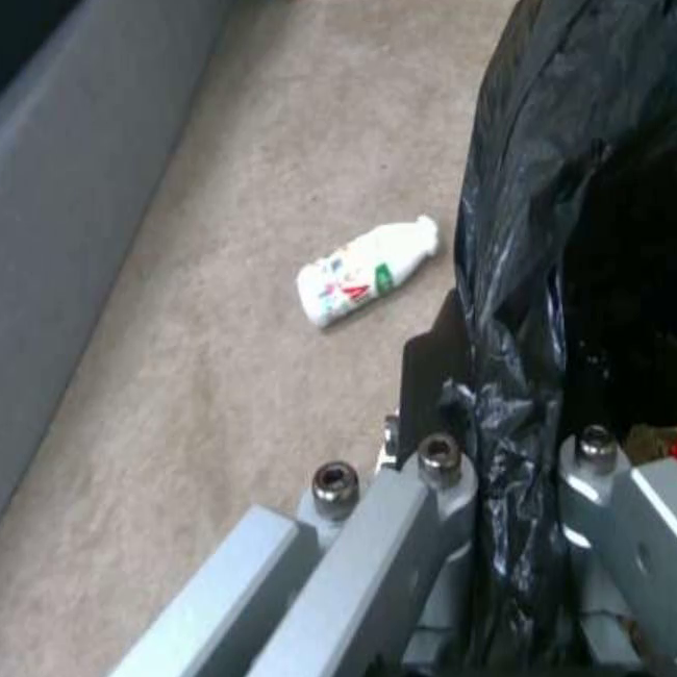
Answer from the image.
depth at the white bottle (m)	0.506
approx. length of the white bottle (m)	0.152
